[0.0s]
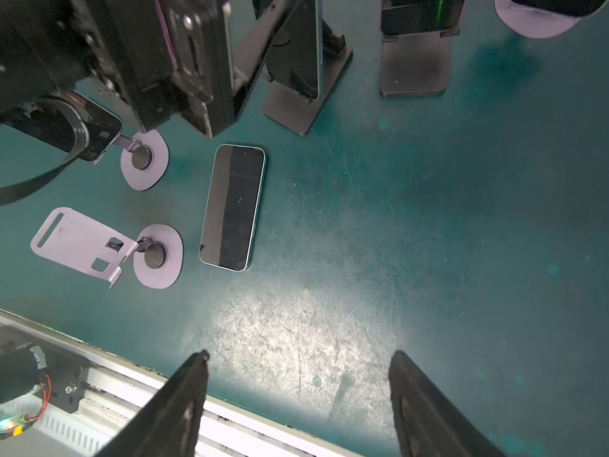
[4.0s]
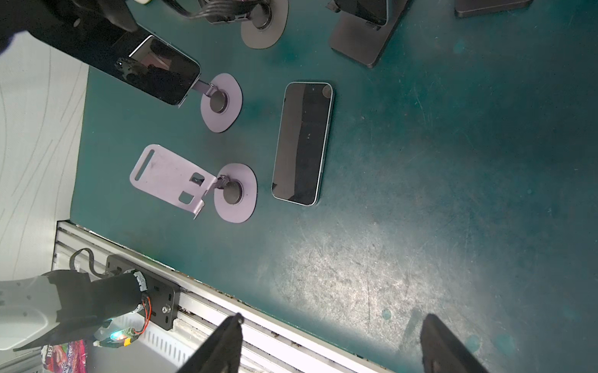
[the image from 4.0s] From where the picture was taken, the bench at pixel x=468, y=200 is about ten inches away.
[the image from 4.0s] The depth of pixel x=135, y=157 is twenty-one inches.
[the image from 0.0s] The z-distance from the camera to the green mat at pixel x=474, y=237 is ten inches.
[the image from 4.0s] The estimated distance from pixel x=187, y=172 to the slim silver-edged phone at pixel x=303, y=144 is six inches.
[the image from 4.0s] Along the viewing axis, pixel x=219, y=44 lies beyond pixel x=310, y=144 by four inches.
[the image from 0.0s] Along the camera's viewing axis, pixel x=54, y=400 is fifteen inches out.
